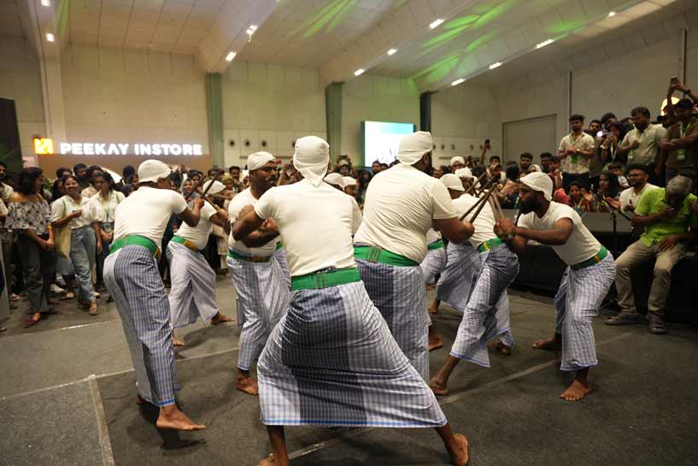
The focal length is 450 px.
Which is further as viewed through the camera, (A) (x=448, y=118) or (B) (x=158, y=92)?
(A) (x=448, y=118)

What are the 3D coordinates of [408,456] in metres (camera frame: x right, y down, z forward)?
(0.32, 1.21, 2.42)

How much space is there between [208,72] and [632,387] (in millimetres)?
13856

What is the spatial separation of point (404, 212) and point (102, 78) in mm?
13318

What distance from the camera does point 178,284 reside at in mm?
4367

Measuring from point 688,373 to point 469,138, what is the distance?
16.5 metres

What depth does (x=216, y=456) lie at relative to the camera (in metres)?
2.48

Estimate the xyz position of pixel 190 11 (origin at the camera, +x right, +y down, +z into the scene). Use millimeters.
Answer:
(-3934, -5507, 11156)

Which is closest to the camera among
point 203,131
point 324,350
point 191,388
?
point 324,350

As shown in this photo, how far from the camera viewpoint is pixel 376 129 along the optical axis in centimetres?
1639

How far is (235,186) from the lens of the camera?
810cm

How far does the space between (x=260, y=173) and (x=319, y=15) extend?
32.4ft

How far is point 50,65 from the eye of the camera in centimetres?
1193

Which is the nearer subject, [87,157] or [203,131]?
[87,157]

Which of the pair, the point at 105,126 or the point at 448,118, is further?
the point at 448,118

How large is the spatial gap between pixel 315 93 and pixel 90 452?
47.9 ft

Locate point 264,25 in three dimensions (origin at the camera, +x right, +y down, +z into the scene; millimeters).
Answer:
(-2264, -5558, 12000)

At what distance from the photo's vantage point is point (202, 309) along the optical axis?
14.7 feet

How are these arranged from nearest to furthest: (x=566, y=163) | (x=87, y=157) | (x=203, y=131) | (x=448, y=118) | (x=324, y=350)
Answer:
(x=324, y=350) < (x=566, y=163) < (x=87, y=157) < (x=203, y=131) < (x=448, y=118)

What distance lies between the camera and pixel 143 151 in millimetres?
13094

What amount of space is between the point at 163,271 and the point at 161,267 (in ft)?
0.67

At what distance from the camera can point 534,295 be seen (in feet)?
19.9

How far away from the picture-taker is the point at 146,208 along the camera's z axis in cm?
296
